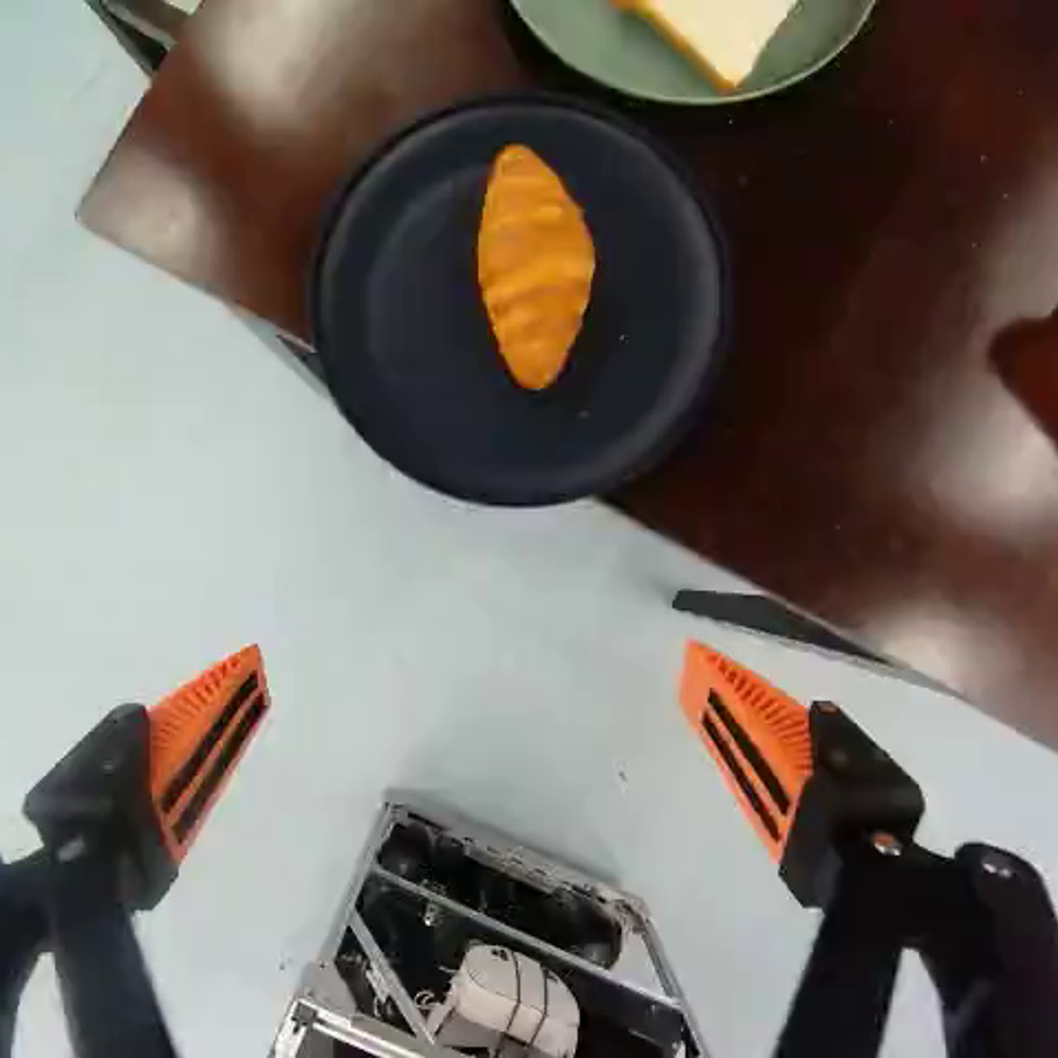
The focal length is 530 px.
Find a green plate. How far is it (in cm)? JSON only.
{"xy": [607, 42], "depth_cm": 32.6}
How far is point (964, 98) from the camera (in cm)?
33.0
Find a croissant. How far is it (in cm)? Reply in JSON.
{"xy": [532, 241], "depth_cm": 29.8}
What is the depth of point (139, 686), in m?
1.095
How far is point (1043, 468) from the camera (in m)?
0.331
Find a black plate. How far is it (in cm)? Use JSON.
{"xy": [404, 342], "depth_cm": 33.9}
